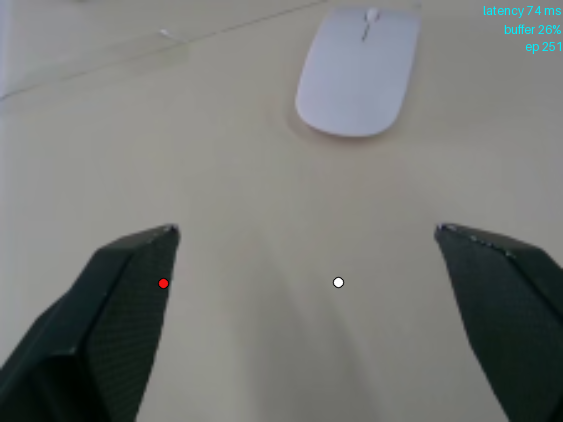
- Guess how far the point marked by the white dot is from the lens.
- 17.1 cm.
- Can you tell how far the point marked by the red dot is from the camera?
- 9.0 cm.
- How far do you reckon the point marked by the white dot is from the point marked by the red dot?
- 9.8 cm.
